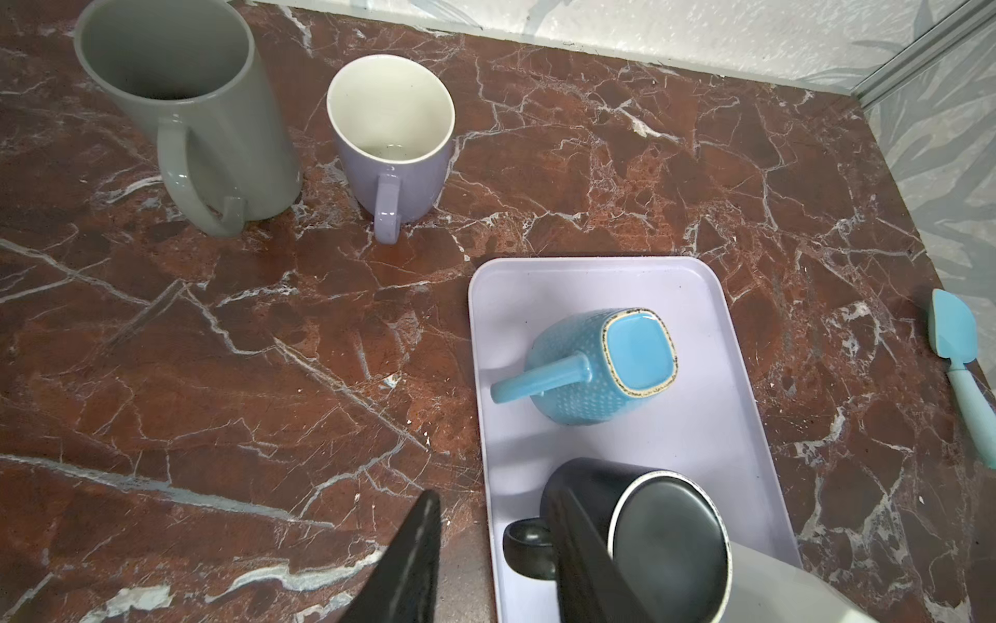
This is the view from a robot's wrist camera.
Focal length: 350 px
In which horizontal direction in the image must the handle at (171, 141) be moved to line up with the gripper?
Right.
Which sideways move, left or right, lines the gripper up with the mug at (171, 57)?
Left.
